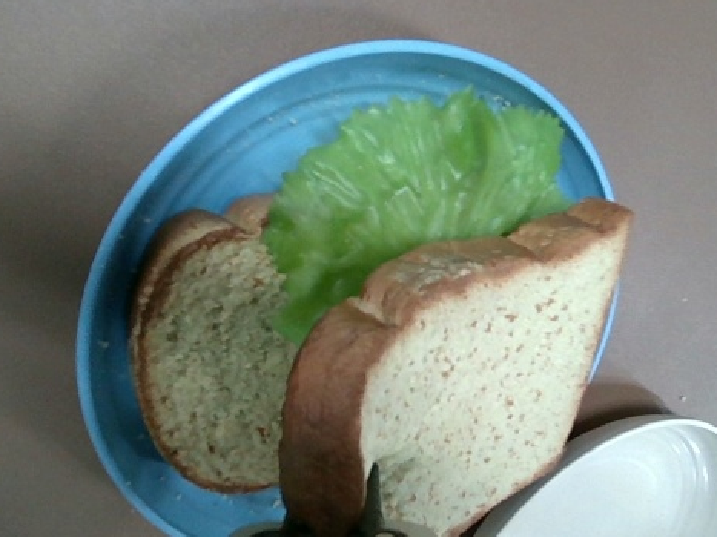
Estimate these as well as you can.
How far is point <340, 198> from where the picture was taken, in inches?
6.6

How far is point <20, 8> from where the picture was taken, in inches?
6.2

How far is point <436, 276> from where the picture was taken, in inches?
5.7

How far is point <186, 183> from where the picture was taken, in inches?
6.9

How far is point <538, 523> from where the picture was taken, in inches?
12.4

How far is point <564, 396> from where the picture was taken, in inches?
7.2

